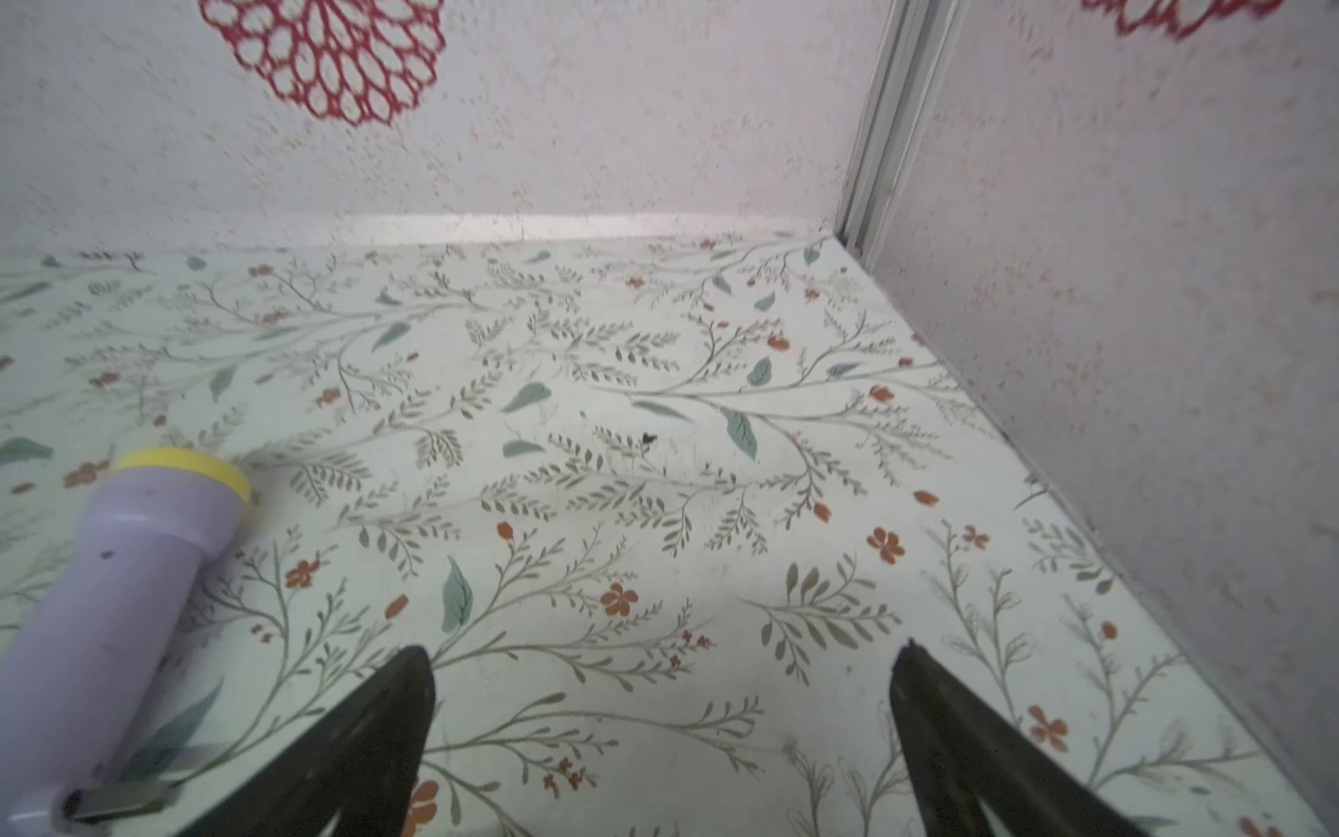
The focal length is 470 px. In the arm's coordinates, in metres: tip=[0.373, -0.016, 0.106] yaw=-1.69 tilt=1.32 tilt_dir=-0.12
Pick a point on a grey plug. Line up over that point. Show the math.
Grey plug: at (120, 797)
Spot straight below the gripper: (663, 798)
Gap right in the image ≈ -0.170 m
Gap up in the image ≈ -0.004 m
Image right, in the arm's axes = (cos(yaw), sin(yaw)) = (cos(-1.69), sin(-1.69)) = (-0.119, -0.993)
Image up, in the arm's axes = (-sin(yaw), cos(yaw)) = (0.993, -0.119)
Move = gap right · image right + gap up · image up = -0.170 · (-0.119, -0.993) + (-0.004) · (0.993, -0.119) = (0.016, 0.169) m
Goal = tip + move = (0.373, -0.016) + (0.016, 0.169) = (0.389, 0.153) m
Length of the move = √(0.016² + 0.169²) = 0.170 m
Already lined up (within 0.02 m)? 0.170 ≥ 0.02, so no
